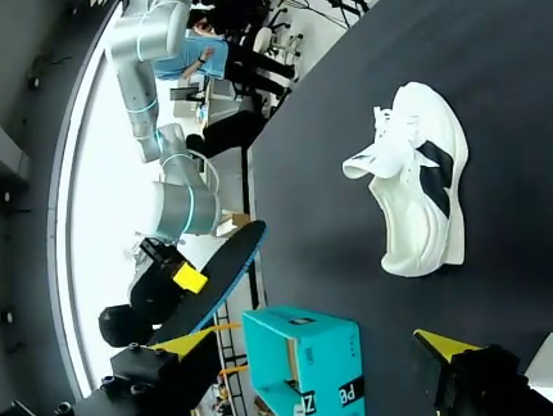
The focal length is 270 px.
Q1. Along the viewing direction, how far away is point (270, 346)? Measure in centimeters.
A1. 83.1

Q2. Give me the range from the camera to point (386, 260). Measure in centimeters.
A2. 32.3

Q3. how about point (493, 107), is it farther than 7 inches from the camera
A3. yes

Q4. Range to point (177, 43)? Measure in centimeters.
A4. 49.0

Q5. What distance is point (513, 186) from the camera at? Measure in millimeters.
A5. 242

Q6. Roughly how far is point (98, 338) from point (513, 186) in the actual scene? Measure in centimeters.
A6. 367.3

